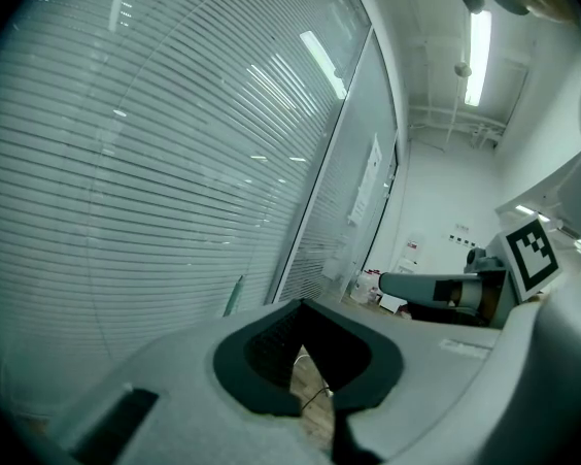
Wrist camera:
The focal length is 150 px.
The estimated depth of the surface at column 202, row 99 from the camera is 9.8 inches.
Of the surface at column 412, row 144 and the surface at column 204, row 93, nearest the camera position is the surface at column 204, row 93.
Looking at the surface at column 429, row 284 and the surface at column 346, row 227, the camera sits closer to the surface at column 429, row 284.
